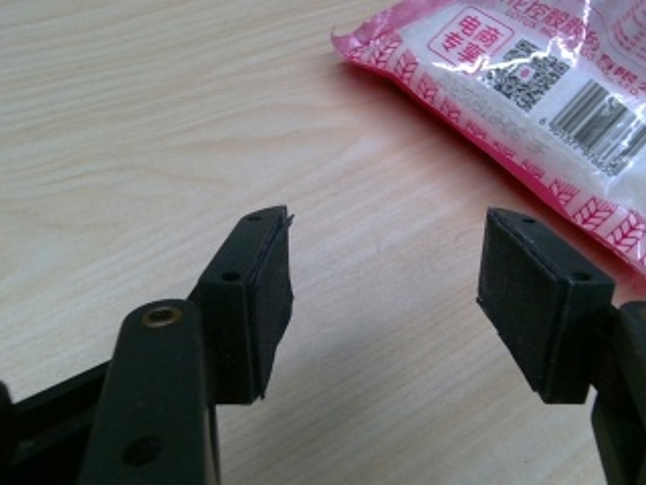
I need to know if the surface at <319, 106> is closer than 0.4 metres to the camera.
Yep.
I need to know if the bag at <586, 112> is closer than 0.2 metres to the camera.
Yep.
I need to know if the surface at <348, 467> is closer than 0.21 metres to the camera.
Yep.
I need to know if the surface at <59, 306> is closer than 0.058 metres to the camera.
Nope.
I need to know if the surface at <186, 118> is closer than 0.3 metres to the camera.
Yep.
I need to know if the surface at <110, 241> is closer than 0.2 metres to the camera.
Yep.
